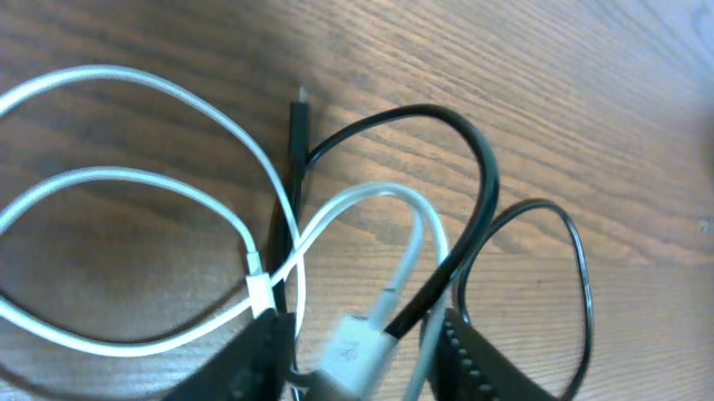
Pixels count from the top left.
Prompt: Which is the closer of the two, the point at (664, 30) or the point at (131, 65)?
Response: the point at (131, 65)

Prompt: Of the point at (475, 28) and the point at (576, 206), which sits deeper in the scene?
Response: the point at (576, 206)

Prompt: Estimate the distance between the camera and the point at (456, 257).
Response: 3.7 inches

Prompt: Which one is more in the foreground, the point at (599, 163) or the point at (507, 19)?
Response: the point at (507, 19)

